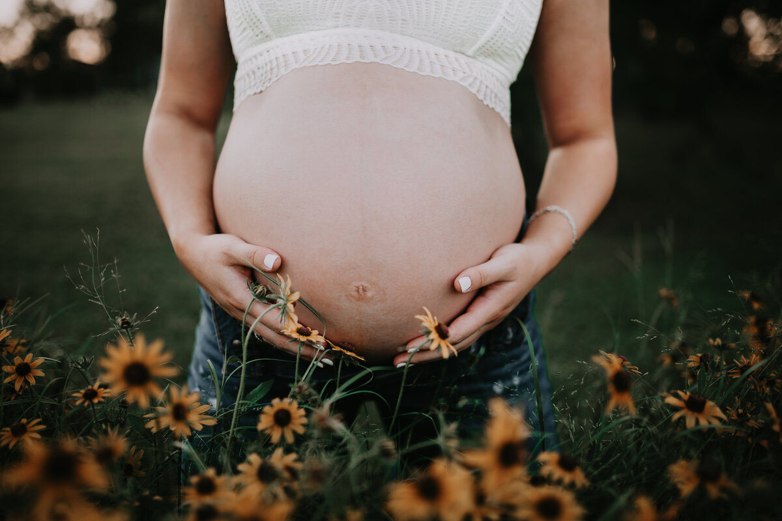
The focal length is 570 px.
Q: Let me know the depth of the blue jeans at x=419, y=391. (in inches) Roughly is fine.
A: 26 inches.
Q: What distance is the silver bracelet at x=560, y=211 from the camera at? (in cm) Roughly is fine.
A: 69 centimetres.
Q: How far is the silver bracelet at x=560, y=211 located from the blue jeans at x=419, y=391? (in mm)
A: 274 millimetres.
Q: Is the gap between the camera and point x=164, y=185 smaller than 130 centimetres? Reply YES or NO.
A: YES.
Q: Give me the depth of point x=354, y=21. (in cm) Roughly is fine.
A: 62 centimetres.
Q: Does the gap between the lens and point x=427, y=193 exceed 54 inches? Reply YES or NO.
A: NO.
